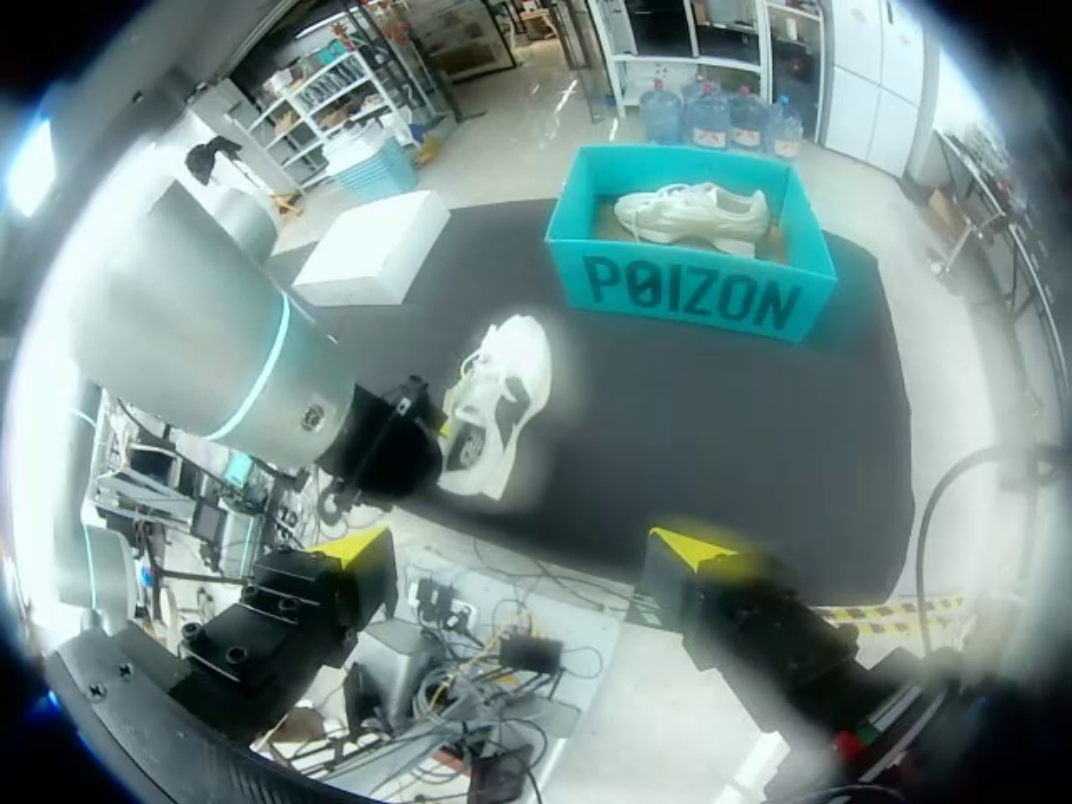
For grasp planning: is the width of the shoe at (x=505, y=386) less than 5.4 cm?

Nope

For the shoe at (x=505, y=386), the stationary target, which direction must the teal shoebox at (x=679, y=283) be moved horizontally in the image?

Left

